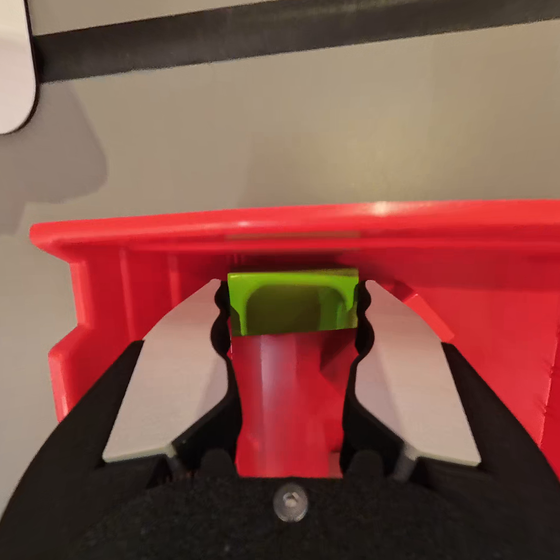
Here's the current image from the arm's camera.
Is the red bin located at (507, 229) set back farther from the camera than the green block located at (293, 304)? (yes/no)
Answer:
No
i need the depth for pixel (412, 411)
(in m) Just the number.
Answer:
0.065
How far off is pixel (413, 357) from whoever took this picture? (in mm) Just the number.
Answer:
81
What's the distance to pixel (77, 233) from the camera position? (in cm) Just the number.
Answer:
7.7
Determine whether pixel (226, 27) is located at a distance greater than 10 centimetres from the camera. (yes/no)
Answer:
Yes
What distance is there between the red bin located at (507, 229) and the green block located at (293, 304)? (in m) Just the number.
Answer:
0.084
